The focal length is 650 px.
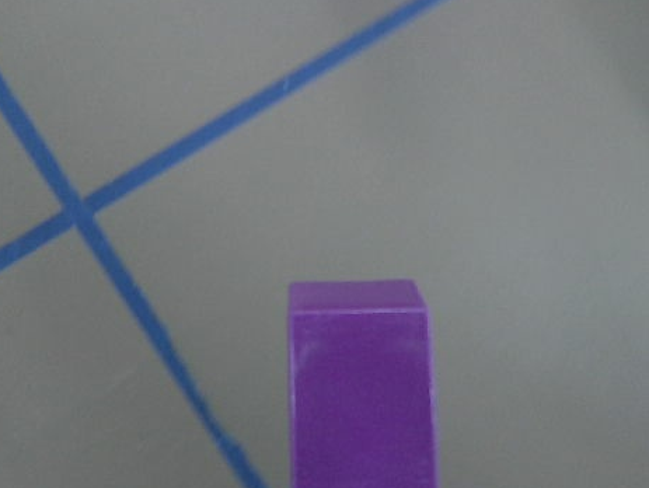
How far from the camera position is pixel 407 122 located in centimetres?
37.4

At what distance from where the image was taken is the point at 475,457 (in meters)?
0.371

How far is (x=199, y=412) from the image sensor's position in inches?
13.24

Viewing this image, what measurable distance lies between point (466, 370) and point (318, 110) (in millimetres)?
169

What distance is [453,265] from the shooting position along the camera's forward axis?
37.6 centimetres

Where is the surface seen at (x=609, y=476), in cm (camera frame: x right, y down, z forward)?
(16.8, 13.7, 39.1)

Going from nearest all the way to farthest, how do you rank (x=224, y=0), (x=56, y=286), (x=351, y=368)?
(x=351, y=368), (x=56, y=286), (x=224, y=0)

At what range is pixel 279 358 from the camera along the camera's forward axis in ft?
1.143

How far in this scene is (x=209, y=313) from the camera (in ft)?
1.118

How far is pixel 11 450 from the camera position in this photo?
0.314 meters

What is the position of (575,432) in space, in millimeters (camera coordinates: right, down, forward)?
(147, 110, 387)

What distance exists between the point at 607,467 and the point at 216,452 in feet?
0.754

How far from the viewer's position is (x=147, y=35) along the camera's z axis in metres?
0.341

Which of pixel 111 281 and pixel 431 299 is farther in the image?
pixel 431 299

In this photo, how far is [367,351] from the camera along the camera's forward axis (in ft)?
0.453

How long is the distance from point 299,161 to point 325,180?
0.059 feet

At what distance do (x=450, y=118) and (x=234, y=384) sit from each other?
0.637 feet

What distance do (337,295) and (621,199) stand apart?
0.316m

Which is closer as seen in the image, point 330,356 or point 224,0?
point 330,356

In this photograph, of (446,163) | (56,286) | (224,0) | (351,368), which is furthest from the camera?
(446,163)

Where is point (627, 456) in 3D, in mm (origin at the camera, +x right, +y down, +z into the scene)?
(180, 126, 394)

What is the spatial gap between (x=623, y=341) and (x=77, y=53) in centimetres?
35.2
